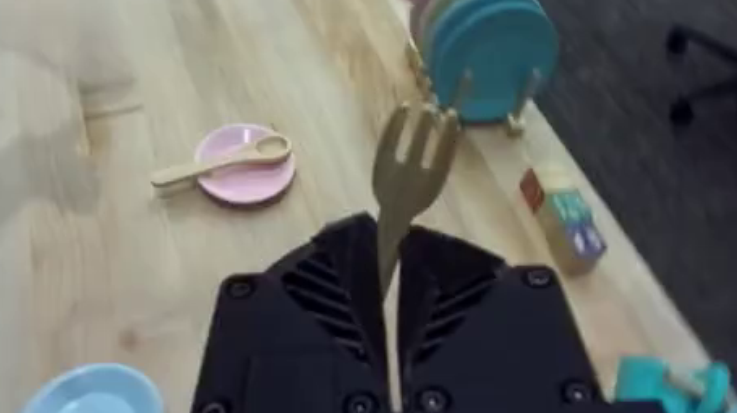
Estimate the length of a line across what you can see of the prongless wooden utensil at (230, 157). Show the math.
Real span ≈ 10.6 cm
Edges: (154, 174), (291, 145)
Apparent span = √((291 − 154)² + (174 − 145)²) = 140 px
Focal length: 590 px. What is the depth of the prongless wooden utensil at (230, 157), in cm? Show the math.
Distance = focal length × real span ÷ apparent span = 590 × 10.6 ÷ 140 = 44.7 cm
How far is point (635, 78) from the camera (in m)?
2.081
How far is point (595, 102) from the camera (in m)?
1.971
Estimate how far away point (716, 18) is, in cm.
240.1
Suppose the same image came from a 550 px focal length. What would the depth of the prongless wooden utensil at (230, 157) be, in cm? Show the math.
Distance = focal length × real span ÷ apparent span = 550 × 10.6 ÷ 140 = 41.6 cm
